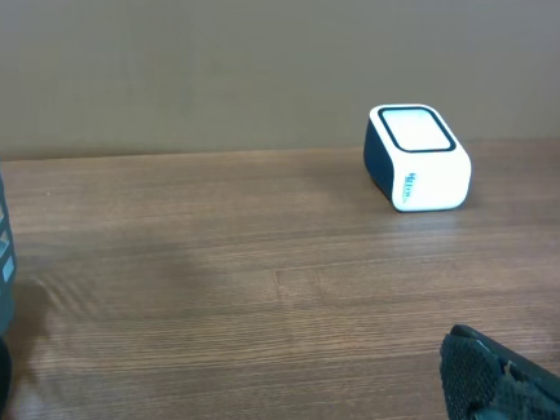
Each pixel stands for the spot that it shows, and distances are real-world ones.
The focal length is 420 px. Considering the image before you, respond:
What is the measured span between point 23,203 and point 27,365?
256 mm

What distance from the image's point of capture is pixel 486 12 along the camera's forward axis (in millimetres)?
594

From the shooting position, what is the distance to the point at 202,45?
547mm

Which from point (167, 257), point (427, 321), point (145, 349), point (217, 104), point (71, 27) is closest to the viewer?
point (145, 349)

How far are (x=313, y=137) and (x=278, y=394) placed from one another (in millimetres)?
435

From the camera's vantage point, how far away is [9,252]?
0.990 feet

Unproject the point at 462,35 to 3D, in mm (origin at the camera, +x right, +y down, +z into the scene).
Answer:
(249, -241, 605)

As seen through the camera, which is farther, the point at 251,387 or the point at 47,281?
the point at 47,281

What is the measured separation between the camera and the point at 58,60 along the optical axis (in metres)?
0.52

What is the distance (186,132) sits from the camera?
1.985 feet

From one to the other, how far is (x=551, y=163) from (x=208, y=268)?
0.52 m

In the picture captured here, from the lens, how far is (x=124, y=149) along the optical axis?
23.65 inches

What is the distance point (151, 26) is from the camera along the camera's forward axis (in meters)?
0.52

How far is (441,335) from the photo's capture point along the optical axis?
0.34 meters

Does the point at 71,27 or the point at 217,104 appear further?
the point at 217,104

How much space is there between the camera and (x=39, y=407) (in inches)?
10.02

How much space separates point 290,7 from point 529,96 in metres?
0.39

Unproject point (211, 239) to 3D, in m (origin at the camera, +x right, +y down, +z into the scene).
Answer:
(-0.071, 0.030, 0.428)

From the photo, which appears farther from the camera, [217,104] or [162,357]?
[217,104]

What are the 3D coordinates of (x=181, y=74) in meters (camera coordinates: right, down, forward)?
(-0.136, -0.187, 0.561)

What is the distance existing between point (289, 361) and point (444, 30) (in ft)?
1.66

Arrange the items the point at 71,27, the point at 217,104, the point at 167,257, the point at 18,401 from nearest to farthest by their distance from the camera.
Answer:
the point at 18,401 → the point at 167,257 → the point at 71,27 → the point at 217,104

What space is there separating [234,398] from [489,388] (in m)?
0.23
